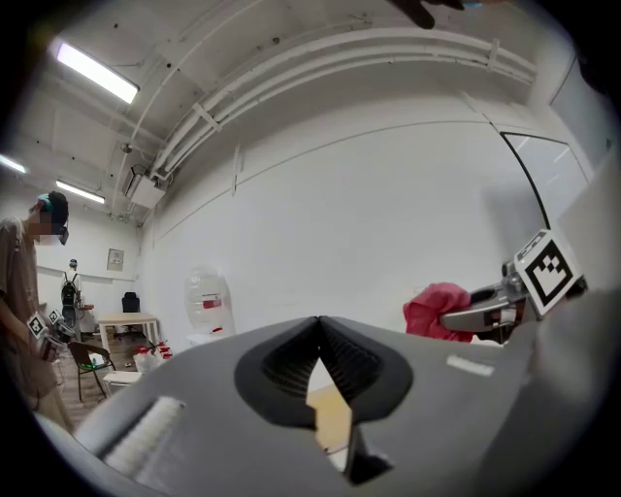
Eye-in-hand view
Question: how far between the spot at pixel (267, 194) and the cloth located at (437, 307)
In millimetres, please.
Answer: About 1146 mm.

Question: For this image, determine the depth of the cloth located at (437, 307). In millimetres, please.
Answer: About 150 mm.

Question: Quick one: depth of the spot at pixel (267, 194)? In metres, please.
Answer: About 1.06 m.

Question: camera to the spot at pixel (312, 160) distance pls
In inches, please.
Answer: About 38 in.

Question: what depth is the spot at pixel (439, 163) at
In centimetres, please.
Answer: About 66 cm.

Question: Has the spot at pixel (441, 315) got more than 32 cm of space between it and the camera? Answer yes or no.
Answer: No.

